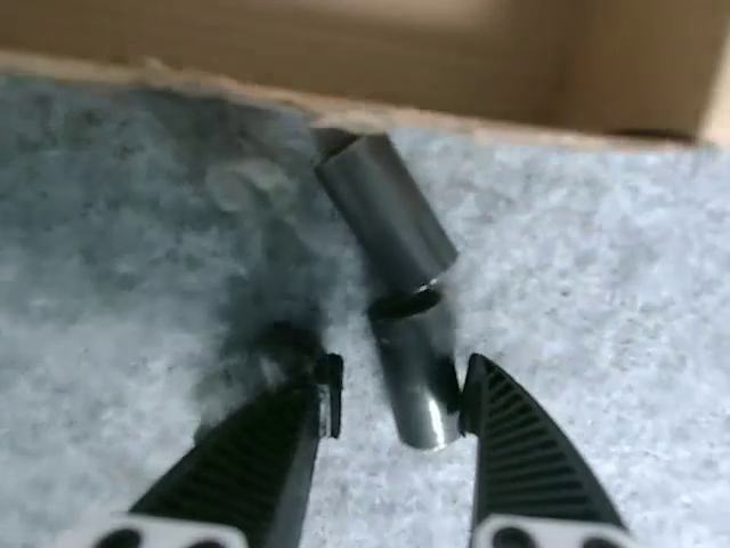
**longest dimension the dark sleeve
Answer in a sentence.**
The length of the dark sleeve is about 38 millimeters.

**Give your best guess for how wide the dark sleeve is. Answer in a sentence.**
The dark sleeve is roughly 17 millimeters across.

